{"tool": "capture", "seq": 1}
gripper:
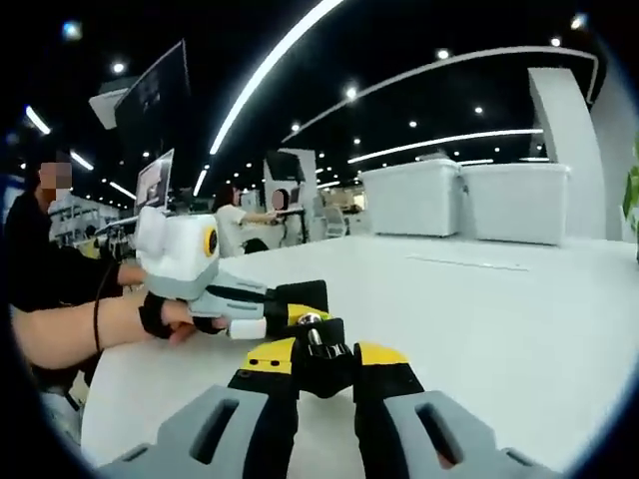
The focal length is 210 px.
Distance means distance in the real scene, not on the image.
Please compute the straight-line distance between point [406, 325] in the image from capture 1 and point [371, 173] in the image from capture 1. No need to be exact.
Just about 76 cm.
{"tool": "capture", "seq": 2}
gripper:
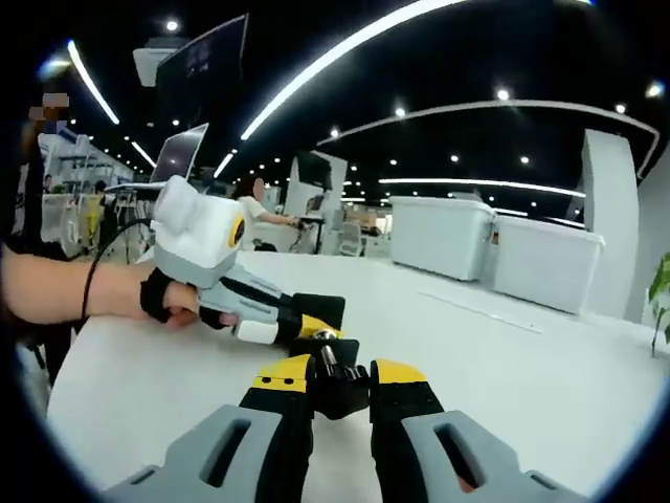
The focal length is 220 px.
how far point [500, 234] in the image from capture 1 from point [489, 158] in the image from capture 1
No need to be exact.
About 469 cm, straight-line.
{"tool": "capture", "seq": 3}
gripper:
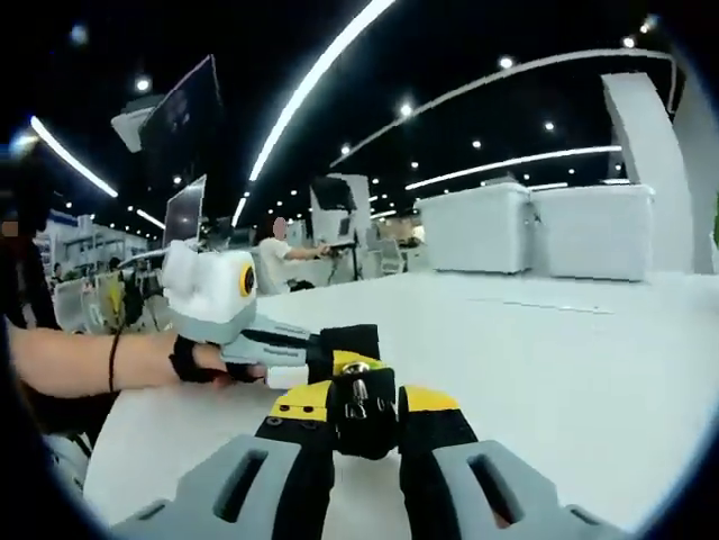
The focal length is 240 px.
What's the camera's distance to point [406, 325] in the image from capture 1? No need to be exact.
20 cm, roughly.
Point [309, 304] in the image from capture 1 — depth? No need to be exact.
Point [309, 304] in the image from capture 1 sits about 20 cm away.
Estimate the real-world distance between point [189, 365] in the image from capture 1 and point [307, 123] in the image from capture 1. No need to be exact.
About 423 cm apart.
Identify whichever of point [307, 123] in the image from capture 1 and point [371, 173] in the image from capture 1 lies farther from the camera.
Point [307, 123] in the image from capture 1 is further.
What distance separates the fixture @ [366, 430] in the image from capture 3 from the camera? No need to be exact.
It's 9 cm away.
